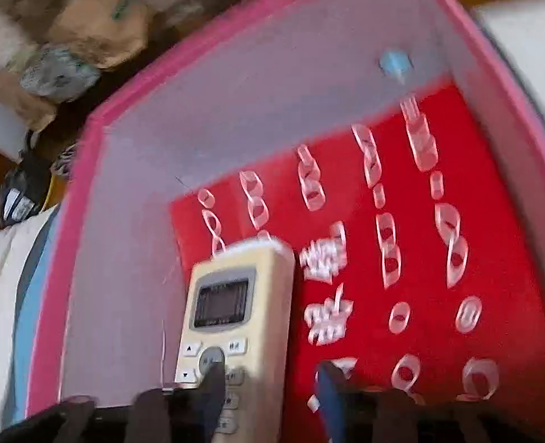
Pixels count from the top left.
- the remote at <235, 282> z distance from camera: 0.205 m
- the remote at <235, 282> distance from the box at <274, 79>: 0.123 m
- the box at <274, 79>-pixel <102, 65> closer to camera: the box at <274, 79>
